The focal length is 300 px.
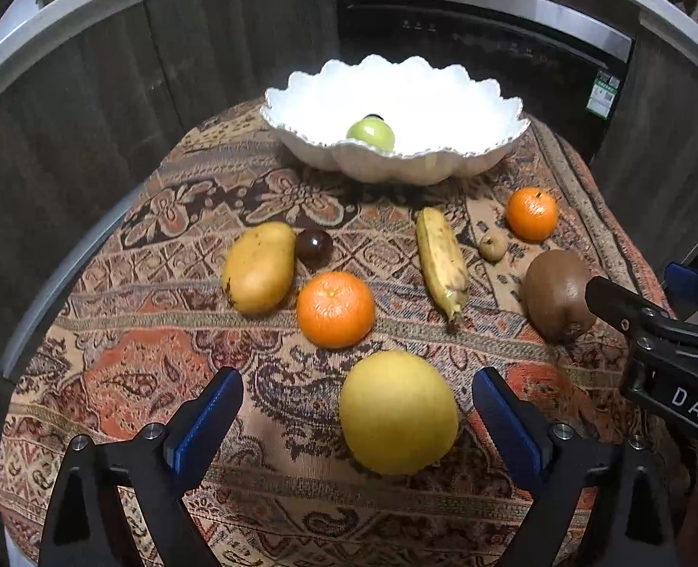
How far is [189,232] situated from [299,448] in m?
0.211

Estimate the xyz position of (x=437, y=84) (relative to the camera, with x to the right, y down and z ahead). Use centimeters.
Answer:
(12.0, -27.5, 33.0)

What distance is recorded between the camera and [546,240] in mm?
219

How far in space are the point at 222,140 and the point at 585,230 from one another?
0.450 meters

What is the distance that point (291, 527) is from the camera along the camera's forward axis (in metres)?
0.118

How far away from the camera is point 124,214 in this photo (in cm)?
40.2

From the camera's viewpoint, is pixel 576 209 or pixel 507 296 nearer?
pixel 507 296

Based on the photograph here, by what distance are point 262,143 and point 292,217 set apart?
0.158m

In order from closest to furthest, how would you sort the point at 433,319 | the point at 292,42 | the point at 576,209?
1. the point at 433,319
2. the point at 576,209
3. the point at 292,42

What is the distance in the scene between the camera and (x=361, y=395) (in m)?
0.121

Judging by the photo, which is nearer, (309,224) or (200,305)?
(200,305)

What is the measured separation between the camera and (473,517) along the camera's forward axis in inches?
4.44

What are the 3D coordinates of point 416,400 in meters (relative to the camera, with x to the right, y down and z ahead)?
(0.027, 0.048, 0.113)

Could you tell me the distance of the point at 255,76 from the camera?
47.2cm

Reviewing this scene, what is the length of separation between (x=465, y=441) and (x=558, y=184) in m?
0.295

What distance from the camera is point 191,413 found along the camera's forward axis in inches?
2.95

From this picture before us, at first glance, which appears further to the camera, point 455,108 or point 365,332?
point 455,108

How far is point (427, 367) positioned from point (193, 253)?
209 mm

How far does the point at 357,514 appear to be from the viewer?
0.121 metres

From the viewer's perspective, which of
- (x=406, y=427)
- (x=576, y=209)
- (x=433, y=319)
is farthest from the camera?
(x=576, y=209)

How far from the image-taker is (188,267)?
0.733 feet

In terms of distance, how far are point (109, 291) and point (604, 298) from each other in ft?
1.196

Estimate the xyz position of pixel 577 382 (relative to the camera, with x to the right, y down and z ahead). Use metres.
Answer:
(0.154, 0.067, 0.149)
